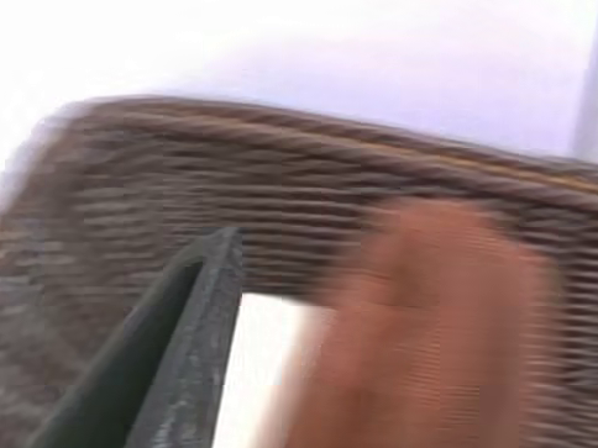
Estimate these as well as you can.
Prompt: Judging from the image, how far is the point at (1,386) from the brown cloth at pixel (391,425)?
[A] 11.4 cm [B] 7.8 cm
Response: A

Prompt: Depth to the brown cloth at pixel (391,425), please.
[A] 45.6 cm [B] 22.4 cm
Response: B

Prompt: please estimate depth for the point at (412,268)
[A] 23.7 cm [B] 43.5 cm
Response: A

